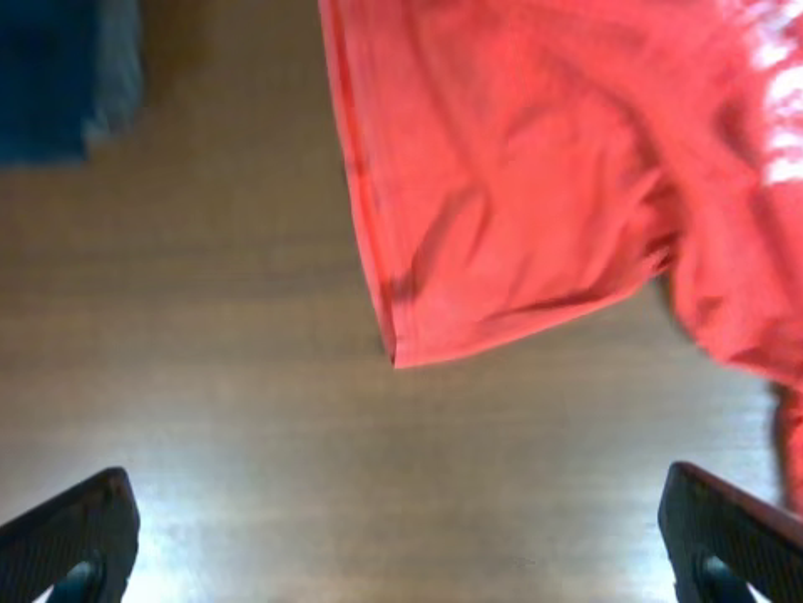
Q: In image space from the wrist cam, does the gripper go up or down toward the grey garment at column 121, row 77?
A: up
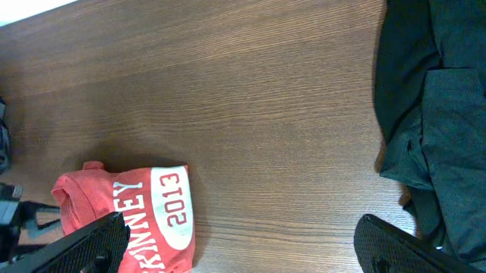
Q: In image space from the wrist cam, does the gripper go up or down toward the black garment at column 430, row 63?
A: up
